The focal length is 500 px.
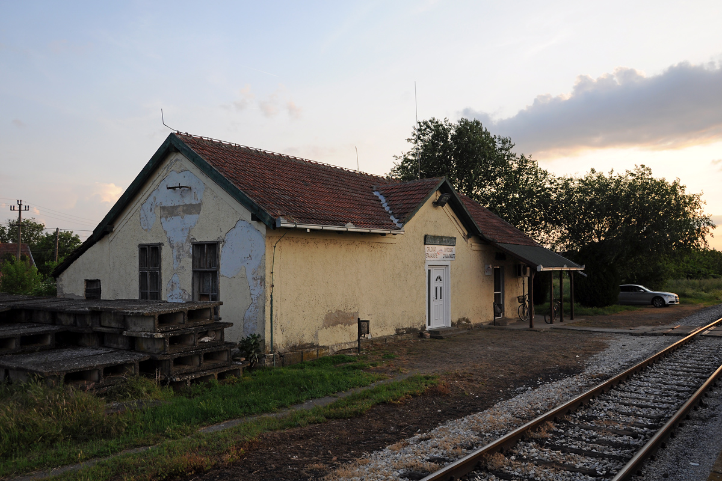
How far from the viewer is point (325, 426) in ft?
22.1

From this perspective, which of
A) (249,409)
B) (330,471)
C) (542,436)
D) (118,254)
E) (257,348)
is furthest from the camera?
(118,254)

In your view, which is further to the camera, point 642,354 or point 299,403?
point 642,354

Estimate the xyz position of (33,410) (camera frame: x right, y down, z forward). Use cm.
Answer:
(-403, 210, 616)

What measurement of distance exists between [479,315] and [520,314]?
11.1 ft

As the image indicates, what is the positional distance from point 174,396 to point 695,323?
2027 cm

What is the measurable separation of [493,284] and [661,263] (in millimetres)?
20109

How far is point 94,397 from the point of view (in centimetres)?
702

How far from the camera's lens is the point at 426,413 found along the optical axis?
742 centimetres

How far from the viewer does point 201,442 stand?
19.2 ft

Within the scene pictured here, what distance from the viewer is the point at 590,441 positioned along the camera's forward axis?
240 inches

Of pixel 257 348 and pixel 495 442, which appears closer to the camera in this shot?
pixel 495 442

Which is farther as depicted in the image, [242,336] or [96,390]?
[242,336]

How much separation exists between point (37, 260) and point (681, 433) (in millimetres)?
65604

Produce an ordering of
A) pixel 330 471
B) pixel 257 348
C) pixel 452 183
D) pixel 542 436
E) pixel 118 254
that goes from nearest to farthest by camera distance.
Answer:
1. pixel 330 471
2. pixel 542 436
3. pixel 257 348
4. pixel 118 254
5. pixel 452 183

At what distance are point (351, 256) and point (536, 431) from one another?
726 cm

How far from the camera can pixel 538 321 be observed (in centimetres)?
2084

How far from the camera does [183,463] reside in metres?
5.05

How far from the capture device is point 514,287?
2144 cm

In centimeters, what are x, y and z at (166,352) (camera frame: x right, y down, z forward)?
(-321, 186, 829)

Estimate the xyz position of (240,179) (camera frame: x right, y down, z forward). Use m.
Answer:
(-2.82, -1.44, 11.77)

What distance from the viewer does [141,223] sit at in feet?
45.4

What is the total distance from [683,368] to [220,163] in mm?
11370
